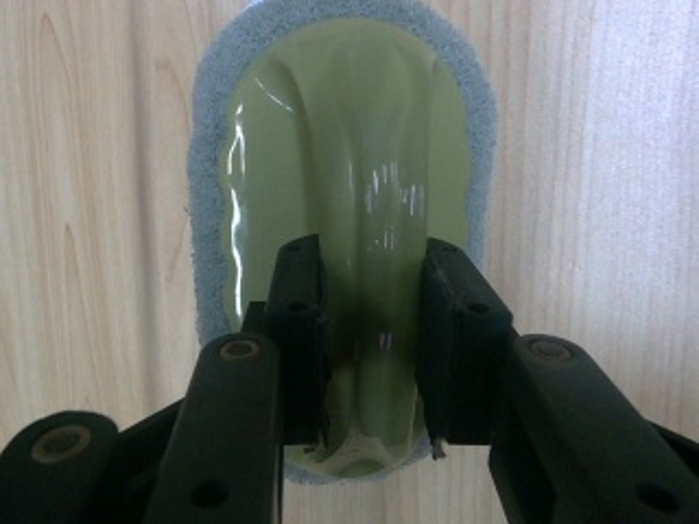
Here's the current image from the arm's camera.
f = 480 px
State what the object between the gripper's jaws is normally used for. Scrubbing and cleaning surfaces
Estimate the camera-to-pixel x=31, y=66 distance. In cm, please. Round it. 22 centimeters
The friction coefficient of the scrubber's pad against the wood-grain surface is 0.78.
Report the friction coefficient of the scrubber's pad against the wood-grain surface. The friction coefficient is 0.78.
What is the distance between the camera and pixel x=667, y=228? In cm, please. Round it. 17 centimeters
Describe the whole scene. A black two-jawed gripper reaches in from the bottom of the view and straddles the raised handle of an olive-green scrubber. The scrubber has a grey-blue spongy pad showing around its edge, and it is seen against a pale wood-grain surface.
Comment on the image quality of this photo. The image is somewhat soft and grainy, with the gripper dark and little detail visible on it.
